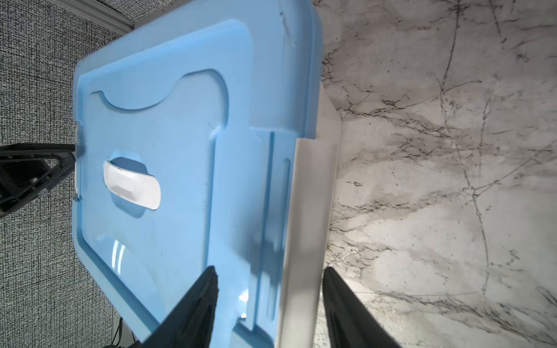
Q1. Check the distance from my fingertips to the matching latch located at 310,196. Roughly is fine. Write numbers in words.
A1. Forty-four millimetres

